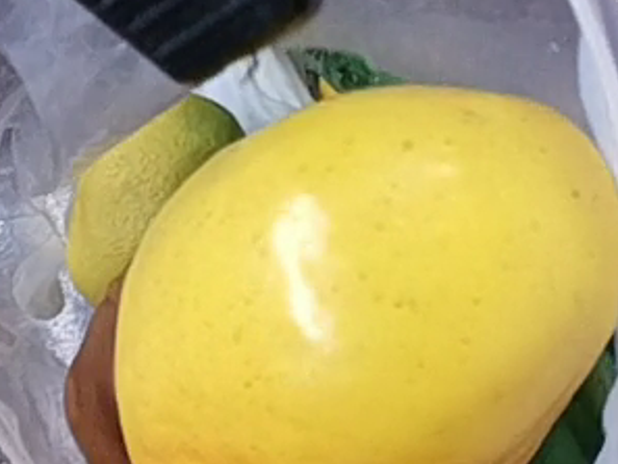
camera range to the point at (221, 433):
2.8 inches
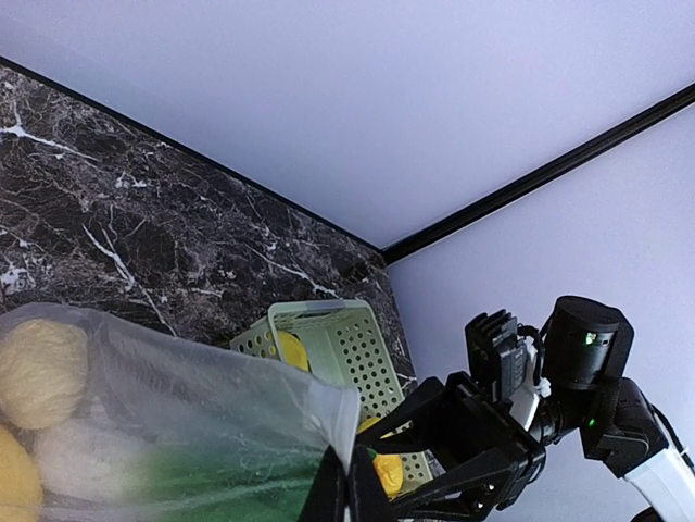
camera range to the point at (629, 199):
24.3 inches
